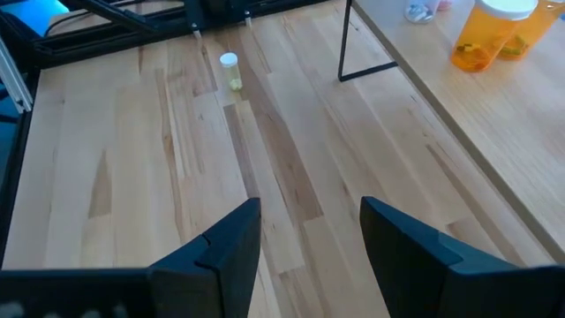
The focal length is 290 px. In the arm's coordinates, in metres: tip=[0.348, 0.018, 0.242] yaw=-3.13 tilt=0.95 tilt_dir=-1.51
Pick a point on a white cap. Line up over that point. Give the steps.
White cap: at (228, 58)
Where the gripper would land: (314, 302)
Offset right in the image ≈ -0.118 m
Offset up in the image ≈ 0.334 m
Image right, in the arm's axes = (cos(yaw), sin(yaw)) = (cos(-3.13), sin(-3.13)) = (-1.000, -0.012)
Image up, in the arm's axes = (-sin(yaw), cos(yaw)) = (0.012, -1.000)
Move = offset right * image right + offset up * image up = -0.118 * (-1.000, -0.012) + 0.334 * (0.012, -1.000) = (0.122, -0.333) m
Target = tip + move = (0.348, 0.018) + (0.122, -0.333) = (0.470, -0.315) m
Distance to move = sqrt(0.122^2 + (-0.333)^2) = 0.355 m
Lined up before moving (within 0.02 m)? 0.355 >= 0.02, so no
